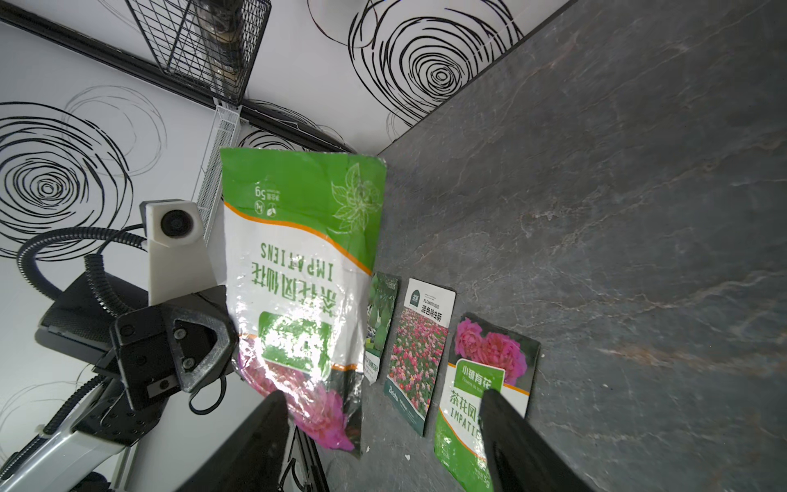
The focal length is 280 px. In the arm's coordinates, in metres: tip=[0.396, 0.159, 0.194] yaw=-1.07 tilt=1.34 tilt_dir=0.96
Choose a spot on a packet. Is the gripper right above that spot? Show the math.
Packet: pixel (297, 276)
Where the gripper would land: (652, 424)
Gap right in the picture ≈ -0.036 m
Gap up in the picture ≈ 0.054 m
Picture right, in the arm's axes = (cos(yaw), sin(yaw)) = (cos(-1.07), sin(-1.07)) = (0.480, -0.877)
Picture up, in the arm's axes = (-sin(yaw), cos(yaw)) = (0.877, 0.480)
Move = gap right × picture right + gap up × picture up = -0.036 × (0.480, -0.877) + 0.054 × (0.877, 0.480) = (0.030, 0.057) m
New position = tip + move = (0.396, 0.159) + (0.030, 0.057) = (0.426, 0.216) m
Distance to move = √(0.030² + 0.057²) = 0.064 m
Lined up (within 0.02 m)? 0.064 ≥ 0.02, so no
